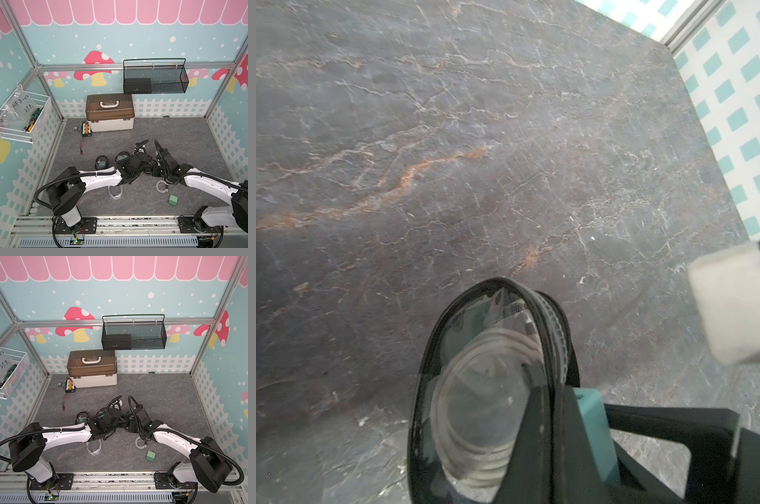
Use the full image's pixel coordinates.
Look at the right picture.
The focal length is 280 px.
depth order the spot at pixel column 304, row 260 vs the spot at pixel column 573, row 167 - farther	the spot at pixel column 573, row 167
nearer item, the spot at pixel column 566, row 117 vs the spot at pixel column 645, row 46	the spot at pixel column 566, row 117
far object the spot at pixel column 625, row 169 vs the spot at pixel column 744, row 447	the spot at pixel column 625, row 169
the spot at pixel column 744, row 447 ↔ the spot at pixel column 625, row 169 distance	30.1 centimetres
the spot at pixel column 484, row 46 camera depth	30.3 centimetres
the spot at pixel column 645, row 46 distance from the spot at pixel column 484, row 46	35.3 centimetres
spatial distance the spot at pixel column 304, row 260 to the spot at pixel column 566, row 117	28.0 centimetres
